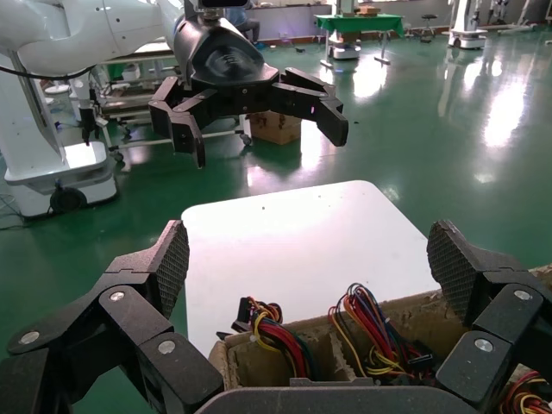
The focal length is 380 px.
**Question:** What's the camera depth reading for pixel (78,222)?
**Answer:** approx. 8.0 feet

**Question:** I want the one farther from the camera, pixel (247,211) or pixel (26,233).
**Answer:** pixel (26,233)

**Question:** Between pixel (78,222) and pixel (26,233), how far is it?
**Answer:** approx. 1.0 feet

